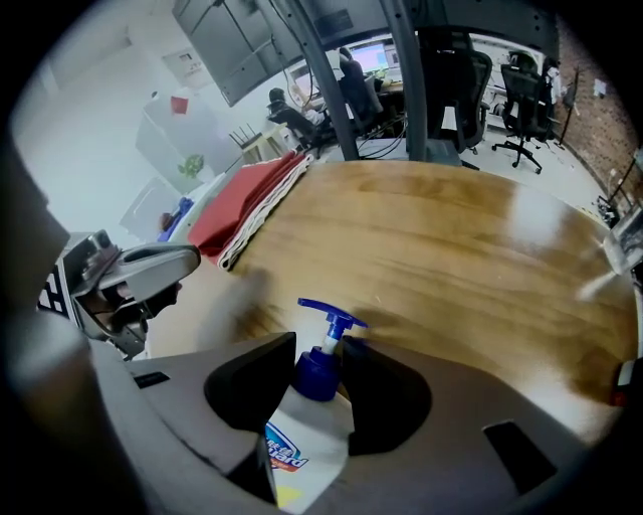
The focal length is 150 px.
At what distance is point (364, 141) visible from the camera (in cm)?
59.9

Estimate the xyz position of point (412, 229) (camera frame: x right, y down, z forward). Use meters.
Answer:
(0.107, -0.034, 0.162)

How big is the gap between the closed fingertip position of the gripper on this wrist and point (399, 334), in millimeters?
79

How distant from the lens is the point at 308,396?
3.04 inches

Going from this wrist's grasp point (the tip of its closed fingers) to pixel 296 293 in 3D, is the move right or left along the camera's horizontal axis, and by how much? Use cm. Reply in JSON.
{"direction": "left", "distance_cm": 2.2}

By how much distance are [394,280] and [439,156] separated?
22.65 inches

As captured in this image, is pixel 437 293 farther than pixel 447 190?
No

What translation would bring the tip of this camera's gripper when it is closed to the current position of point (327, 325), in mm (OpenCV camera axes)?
(13, 15, 40)

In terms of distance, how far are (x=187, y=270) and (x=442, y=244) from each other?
278mm

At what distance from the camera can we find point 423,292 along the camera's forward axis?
0.127 metres

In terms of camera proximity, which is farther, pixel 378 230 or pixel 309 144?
pixel 309 144

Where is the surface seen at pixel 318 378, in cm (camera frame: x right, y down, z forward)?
(-0.1, 7.5, 8.0)

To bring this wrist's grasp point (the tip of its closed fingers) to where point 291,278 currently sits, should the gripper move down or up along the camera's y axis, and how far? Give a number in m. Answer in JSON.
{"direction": "up", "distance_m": 0.028}

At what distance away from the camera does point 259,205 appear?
0.279m

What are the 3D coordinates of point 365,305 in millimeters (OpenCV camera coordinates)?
(43, 46, 144)

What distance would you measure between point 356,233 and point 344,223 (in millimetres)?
26

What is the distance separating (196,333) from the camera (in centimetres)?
21.0

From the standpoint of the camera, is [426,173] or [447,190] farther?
[426,173]

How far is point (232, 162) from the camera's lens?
4.125ft

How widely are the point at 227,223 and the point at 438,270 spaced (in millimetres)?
339

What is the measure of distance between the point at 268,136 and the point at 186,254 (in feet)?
6.072

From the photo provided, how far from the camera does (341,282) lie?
0.165 m

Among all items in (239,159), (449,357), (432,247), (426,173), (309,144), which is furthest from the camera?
(309,144)

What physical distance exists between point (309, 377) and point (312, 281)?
4.28 inches

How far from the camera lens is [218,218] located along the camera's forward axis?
0.306 m

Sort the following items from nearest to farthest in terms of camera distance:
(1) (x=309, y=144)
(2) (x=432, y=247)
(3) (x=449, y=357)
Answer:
(3) (x=449, y=357) < (2) (x=432, y=247) < (1) (x=309, y=144)

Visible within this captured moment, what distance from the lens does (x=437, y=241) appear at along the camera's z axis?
14.4 cm
